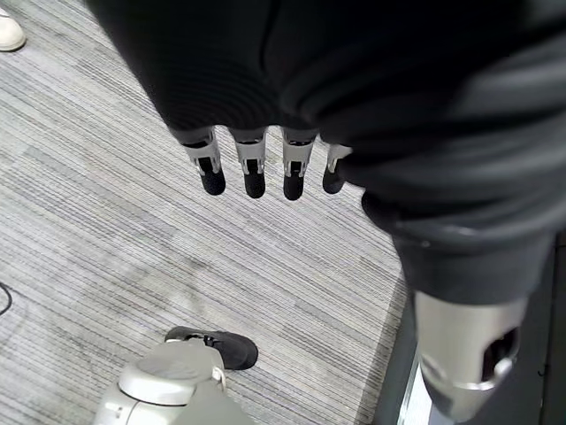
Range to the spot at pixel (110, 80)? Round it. About 65 cm from the camera.
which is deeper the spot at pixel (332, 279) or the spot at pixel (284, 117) It would be the spot at pixel (332, 279).
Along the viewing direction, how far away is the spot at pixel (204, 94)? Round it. 7 cm or so.
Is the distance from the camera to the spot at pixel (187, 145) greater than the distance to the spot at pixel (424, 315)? yes
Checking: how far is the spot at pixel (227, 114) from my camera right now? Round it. 8 cm from the camera.
